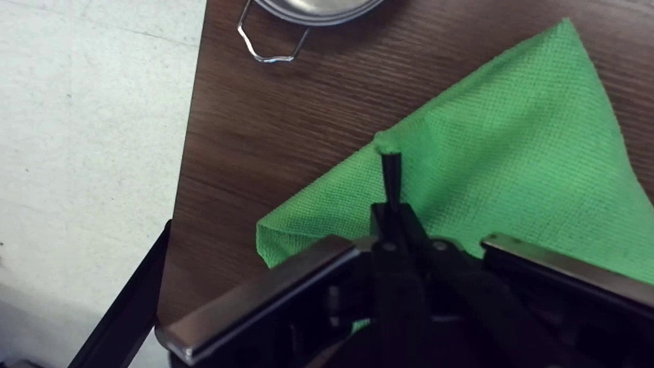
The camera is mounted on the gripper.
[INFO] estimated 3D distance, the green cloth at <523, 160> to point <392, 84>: 8 centimetres
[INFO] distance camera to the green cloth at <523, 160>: 18 centimetres
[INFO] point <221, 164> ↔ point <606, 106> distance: 21 centimetres
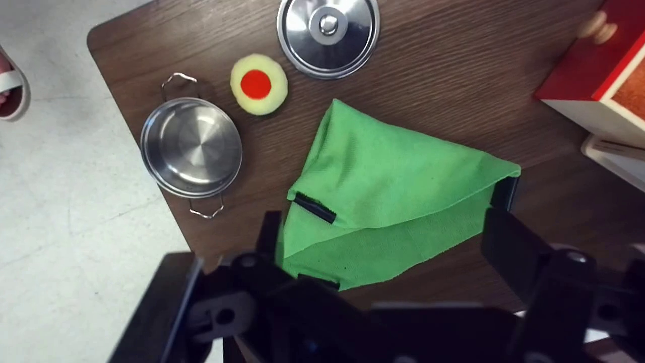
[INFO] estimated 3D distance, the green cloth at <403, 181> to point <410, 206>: 3 centimetres
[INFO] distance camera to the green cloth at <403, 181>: 36 centimetres
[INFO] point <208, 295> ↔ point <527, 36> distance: 37 centimetres
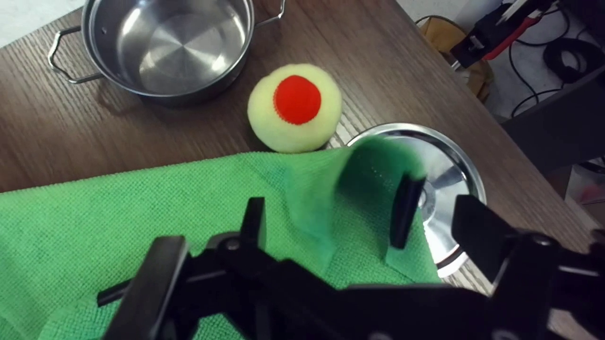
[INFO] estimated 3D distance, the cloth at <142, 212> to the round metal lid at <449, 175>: 18 centimetres
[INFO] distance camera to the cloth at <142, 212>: 19 centimetres
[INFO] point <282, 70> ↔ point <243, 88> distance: 4 centimetres
